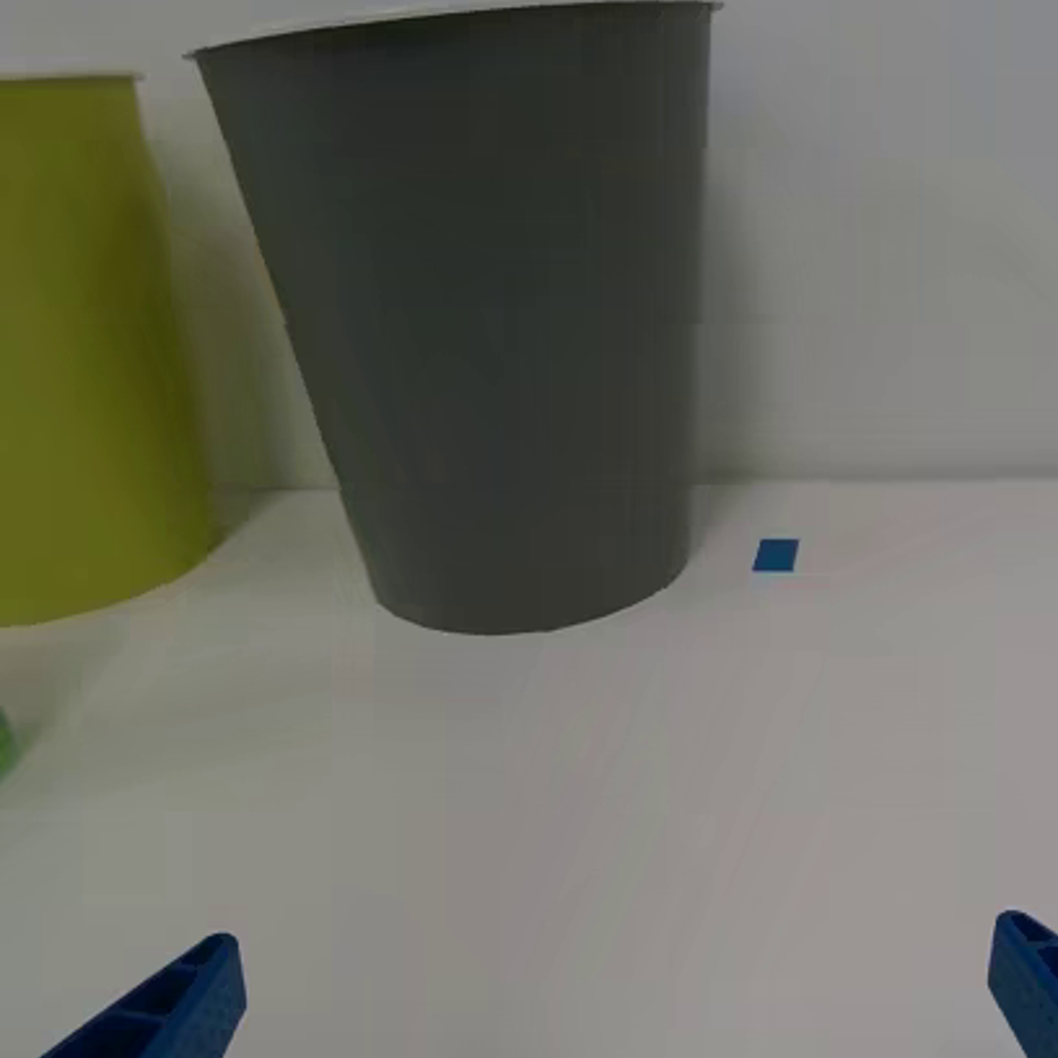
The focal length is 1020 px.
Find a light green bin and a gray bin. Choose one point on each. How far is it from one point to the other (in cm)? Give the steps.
Light green bin: at (89, 348), depth ≈ 45.5 cm
Gray bin: at (493, 320), depth ≈ 36.8 cm
Gap in the image plane ≈ 19.4 cm
Depth gap = 45.5 − 36.8 = 8.7 cm
Total distance = √(gap in the image plane² + depth gap²) = √(19.4² + 8.7²) = 21.3 cm
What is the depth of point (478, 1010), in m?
0.261
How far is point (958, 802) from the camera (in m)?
0.316
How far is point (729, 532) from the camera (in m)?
0.516
